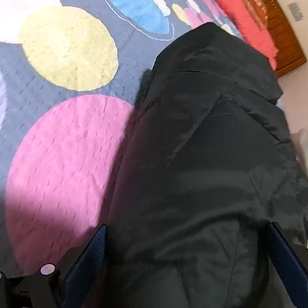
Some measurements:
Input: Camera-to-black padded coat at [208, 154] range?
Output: 102 millimeters
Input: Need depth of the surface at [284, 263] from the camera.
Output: 72 millimeters
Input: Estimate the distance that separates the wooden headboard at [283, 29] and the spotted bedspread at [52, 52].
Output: 1787 millimeters
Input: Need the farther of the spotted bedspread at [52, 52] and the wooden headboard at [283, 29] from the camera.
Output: the wooden headboard
